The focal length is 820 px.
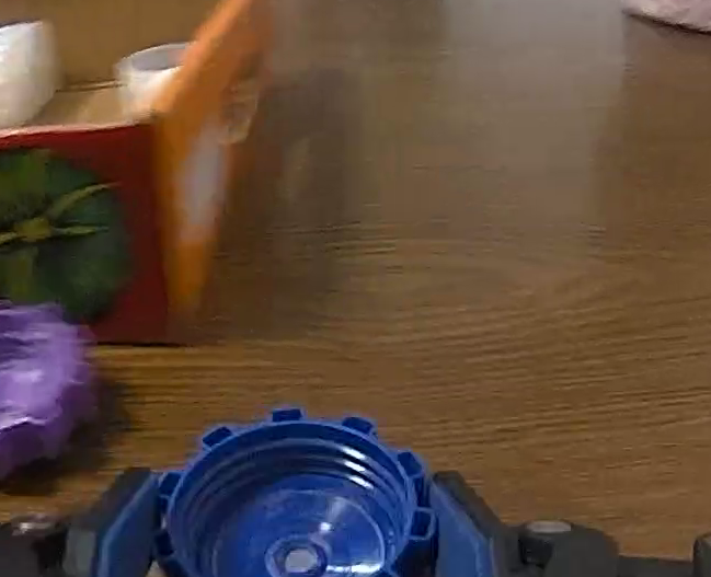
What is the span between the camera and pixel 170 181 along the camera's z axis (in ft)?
0.683

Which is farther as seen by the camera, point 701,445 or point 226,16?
point 226,16

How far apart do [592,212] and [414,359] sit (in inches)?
4.39

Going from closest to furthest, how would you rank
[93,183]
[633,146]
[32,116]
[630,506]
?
[630,506], [93,183], [633,146], [32,116]

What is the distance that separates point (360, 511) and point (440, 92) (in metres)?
0.296

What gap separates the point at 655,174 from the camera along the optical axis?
327 millimetres

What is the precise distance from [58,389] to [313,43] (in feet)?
1.107

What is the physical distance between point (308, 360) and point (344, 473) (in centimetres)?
8.5

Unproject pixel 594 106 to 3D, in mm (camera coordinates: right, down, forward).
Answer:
(119, -90, 387)

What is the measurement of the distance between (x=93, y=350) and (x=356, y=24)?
1.120 feet

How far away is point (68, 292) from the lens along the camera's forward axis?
22.4 cm

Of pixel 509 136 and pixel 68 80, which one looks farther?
pixel 68 80

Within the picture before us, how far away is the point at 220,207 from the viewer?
28.8cm

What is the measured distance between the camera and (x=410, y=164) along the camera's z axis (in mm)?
334

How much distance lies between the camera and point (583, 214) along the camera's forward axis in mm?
299

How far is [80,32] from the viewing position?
40.4cm

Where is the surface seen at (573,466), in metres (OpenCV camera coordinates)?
(0.055, 0.044, 0.195)

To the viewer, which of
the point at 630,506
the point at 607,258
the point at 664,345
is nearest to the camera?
the point at 630,506

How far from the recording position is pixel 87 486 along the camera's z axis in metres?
0.191

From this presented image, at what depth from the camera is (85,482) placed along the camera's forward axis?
192 mm

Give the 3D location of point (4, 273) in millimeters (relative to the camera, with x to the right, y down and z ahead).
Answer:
(-101, -5, 221)

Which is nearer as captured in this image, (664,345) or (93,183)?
(93,183)

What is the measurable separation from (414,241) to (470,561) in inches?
7.31
